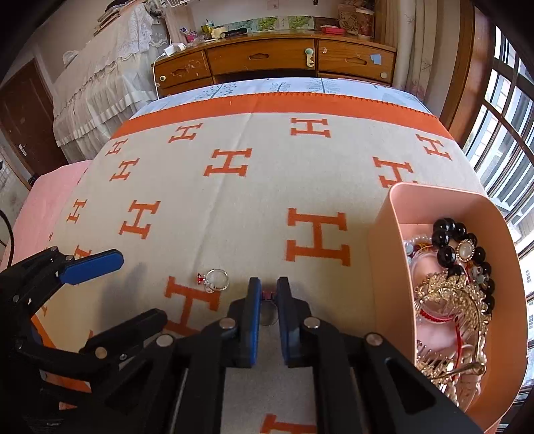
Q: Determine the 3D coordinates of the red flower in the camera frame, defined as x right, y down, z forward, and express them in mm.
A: (-38, 35, 139)
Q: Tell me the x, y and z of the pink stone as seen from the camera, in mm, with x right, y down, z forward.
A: (0, 53, 123)
